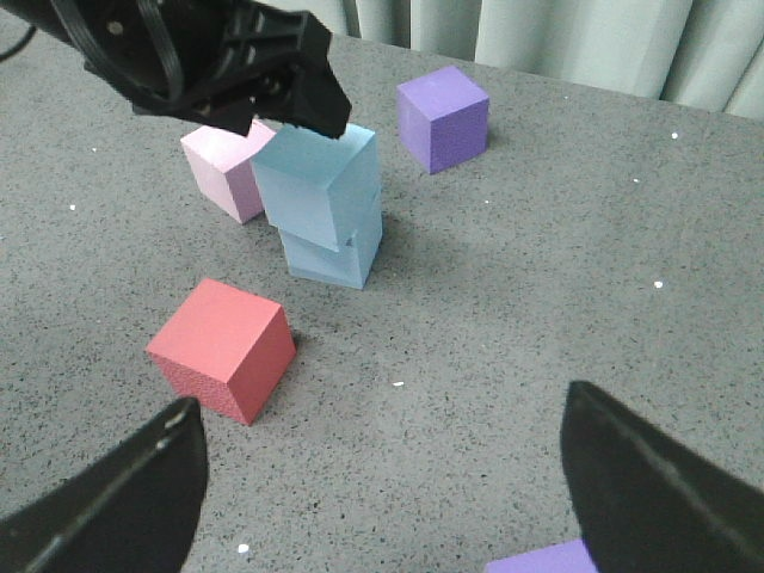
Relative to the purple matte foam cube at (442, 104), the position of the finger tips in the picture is lower.
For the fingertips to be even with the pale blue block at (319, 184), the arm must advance 0.251 metres.
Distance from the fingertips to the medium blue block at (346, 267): 0.324 metres.
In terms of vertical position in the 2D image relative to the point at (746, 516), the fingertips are further up.
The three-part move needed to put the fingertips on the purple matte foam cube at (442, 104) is 0.048 metres to the right, 0.029 metres up and 0.420 metres forward.
